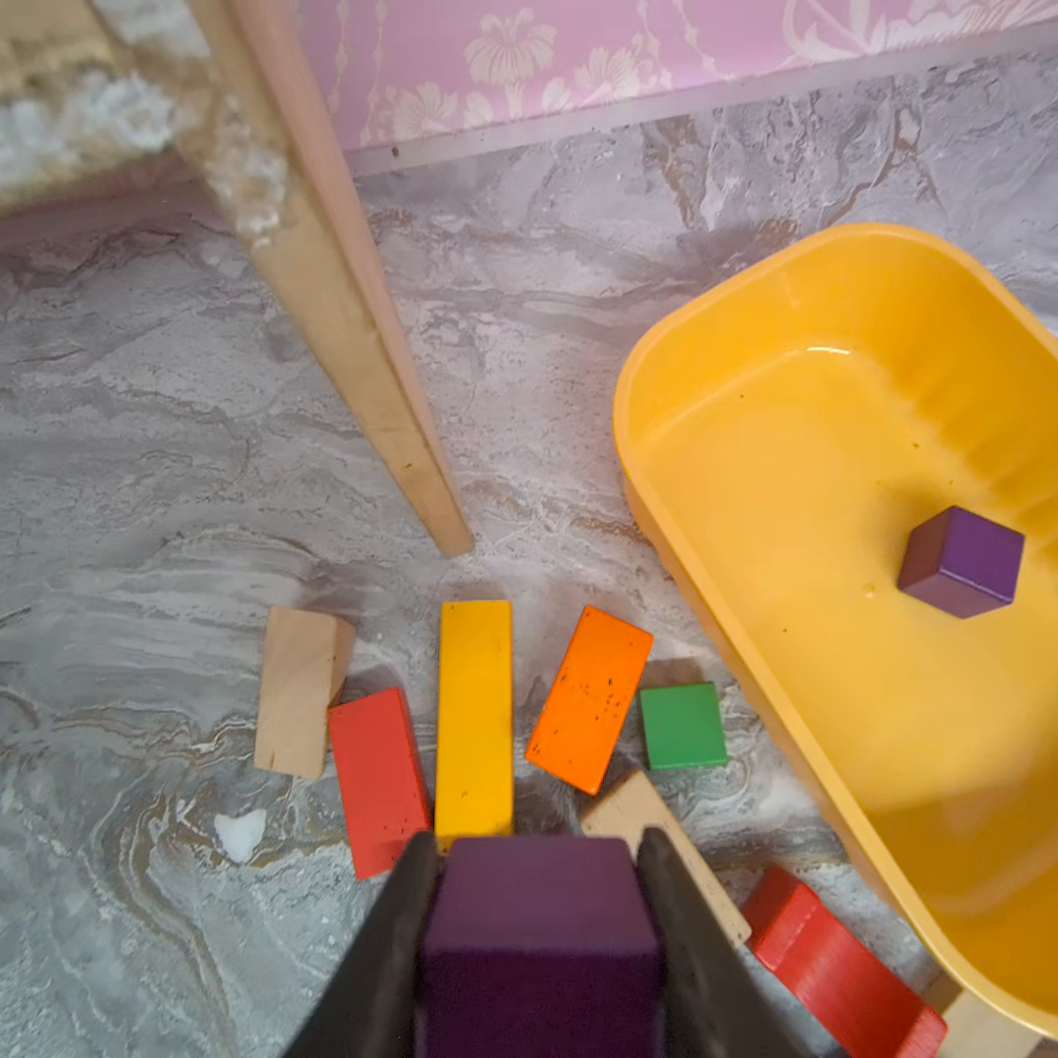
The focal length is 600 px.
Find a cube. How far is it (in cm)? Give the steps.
Position in the image: (962, 560)
Endpoints: (942, 610), (984, 518)
Apparent span = √((984 - 942)² + (610 - 518)²) = 101 px
True span ≈ 3.8 cm
Distance = focal length × true span / apparent span = 600 × 3.8 / 101 = 22.6 cm
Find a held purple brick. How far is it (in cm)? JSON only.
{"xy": [538, 934], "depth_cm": 7.3}
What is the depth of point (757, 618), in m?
0.254
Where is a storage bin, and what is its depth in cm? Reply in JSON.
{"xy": [845, 440], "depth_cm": 27.8}
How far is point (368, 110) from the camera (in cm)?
35.2
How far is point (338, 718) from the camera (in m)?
0.237
